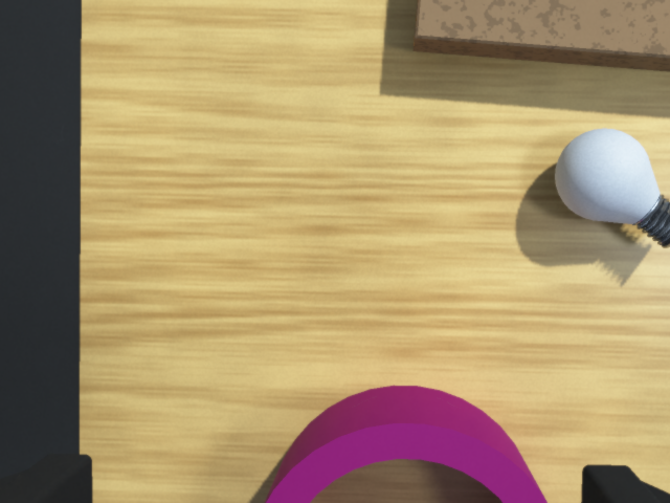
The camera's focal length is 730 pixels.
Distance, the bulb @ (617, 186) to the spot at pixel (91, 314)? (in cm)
Approximately 18.8 cm.

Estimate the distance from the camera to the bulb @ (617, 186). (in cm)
Approximately 22.3 cm.

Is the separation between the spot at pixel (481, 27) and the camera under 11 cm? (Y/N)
N.

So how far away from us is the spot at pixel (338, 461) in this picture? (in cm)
Approximately 21.6 cm.

